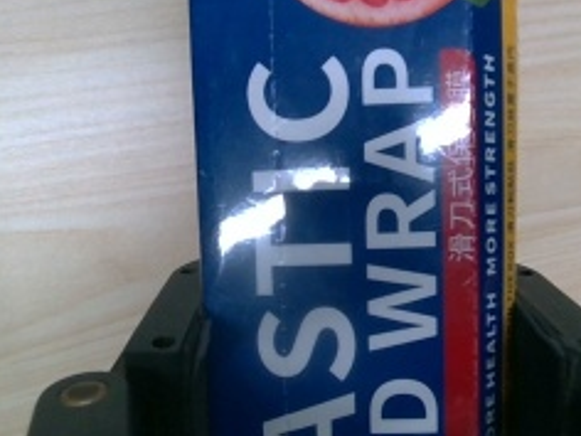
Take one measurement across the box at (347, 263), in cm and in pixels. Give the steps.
Physical size ≈ 4.7 cm
Endpoints: (203, 263), (513, 263)
Apparent size = 513 − 203 = 310 px
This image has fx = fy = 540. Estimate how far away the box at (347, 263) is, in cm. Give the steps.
Depth = focal length × physical size / apparent size = 540 × 4.7 / 310 = 8.2 cm
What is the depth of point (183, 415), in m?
0.073
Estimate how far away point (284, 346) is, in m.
0.081
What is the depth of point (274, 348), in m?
0.081
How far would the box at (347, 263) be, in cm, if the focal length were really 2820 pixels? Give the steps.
Depth = focal length × physical size / apparent size = 2820 × 4.7 / 310 = 42.8 cm
